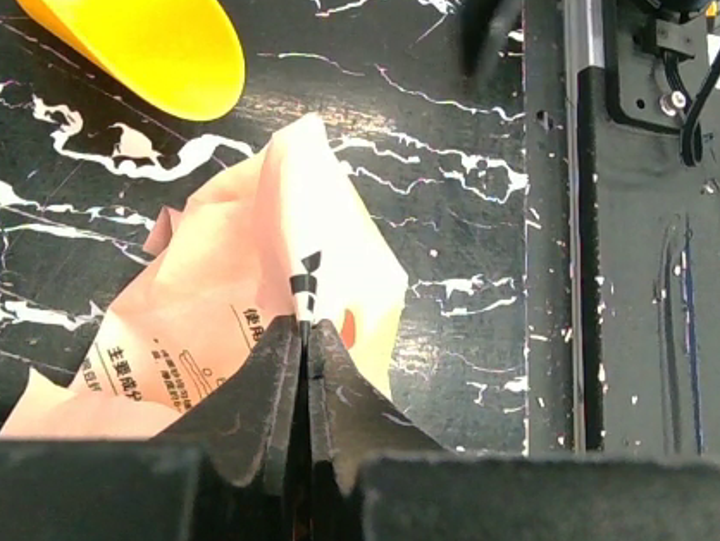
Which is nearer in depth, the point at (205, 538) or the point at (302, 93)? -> the point at (205, 538)
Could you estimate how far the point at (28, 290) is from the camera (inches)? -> 10.2 inches
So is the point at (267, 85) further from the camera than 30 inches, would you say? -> no
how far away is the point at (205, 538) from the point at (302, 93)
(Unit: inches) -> 11.8 inches
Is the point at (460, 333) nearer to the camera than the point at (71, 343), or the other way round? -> the point at (71, 343)
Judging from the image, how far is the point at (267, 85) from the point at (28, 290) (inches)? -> 5.6 inches
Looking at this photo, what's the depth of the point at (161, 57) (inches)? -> 10.2 inches
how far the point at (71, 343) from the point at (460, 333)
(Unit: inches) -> 7.0 inches
